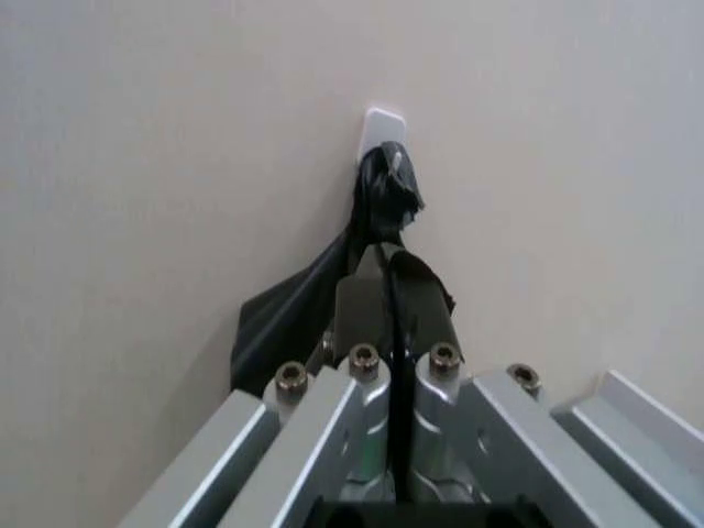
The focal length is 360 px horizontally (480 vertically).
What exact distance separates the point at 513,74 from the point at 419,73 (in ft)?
0.445

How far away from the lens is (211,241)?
340 mm

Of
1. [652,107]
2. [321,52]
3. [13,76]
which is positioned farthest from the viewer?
[652,107]

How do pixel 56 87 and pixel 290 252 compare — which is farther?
pixel 290 252

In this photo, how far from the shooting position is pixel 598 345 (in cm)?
70.9

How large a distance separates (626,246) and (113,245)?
784mm

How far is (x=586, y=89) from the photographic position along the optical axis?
1.615 feet

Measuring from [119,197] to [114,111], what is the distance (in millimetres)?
53

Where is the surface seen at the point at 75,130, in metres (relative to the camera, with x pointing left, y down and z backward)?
(0.215, -0.079, -0.271)

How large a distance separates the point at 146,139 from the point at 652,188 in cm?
78.2

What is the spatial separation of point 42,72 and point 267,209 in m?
0.184

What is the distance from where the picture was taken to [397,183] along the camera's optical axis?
350 millimetres

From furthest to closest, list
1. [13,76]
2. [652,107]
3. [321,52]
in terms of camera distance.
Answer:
[652,107], [321,52], [13,76]

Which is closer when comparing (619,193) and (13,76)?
(13,76)

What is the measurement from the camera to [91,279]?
30.5 centimetres

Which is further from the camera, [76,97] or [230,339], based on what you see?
[230,339]

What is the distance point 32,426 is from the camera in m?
0.319

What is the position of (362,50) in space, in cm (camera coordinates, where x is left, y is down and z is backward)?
(-1.0, -15.9, -34.8)

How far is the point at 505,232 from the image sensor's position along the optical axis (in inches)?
19.94

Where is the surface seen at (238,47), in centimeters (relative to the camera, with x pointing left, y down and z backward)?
(9.8, -14.0, -30.2)

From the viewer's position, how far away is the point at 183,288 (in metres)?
0.341

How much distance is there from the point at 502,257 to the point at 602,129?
212mm

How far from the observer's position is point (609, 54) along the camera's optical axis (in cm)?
49.1
